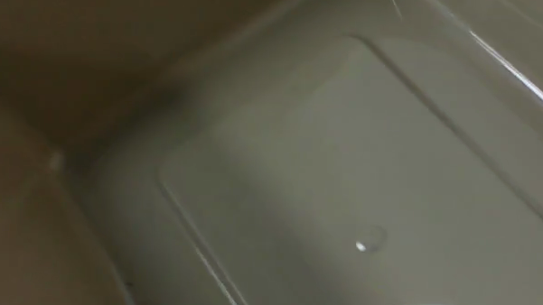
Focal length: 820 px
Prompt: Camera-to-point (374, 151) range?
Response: Looks like 31.4 cm.

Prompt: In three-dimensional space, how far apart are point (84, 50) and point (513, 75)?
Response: I get 16.8 cm.

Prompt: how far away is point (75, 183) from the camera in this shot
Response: Depth: 34.6 cm.

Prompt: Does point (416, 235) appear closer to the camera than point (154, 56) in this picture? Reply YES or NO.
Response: YES

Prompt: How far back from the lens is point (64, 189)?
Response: It's roughly 34.1 cm from the lens.

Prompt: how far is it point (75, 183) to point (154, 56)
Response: My estimate is 6.1 cm.

